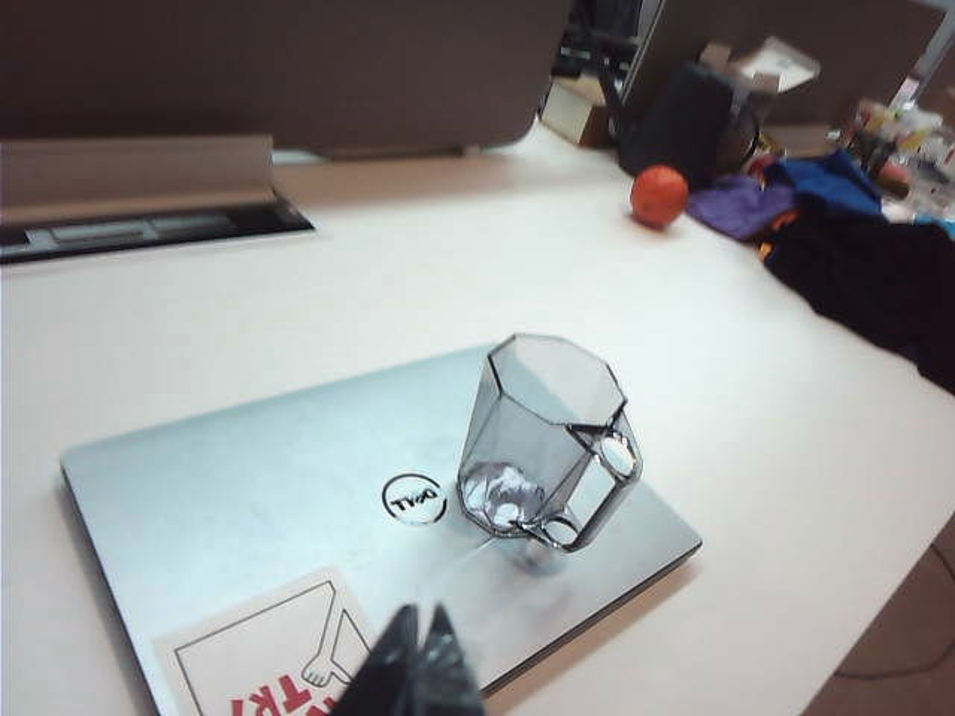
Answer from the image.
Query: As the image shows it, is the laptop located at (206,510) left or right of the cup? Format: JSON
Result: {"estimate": "left"}
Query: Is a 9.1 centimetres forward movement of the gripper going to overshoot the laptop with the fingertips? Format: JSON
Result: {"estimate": false}
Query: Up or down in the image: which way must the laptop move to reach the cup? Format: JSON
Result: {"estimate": "up"}
